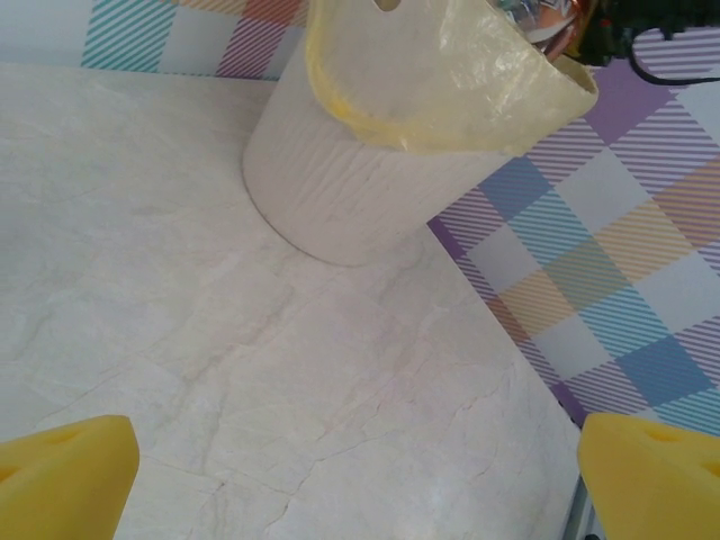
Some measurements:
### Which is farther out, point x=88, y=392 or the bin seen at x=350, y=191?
bin seen at x=350, y=191

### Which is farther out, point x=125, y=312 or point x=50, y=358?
point x=125, y=312

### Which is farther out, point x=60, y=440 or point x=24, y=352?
point x=24, y=352

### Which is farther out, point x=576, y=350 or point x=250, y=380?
point x=576, y=350

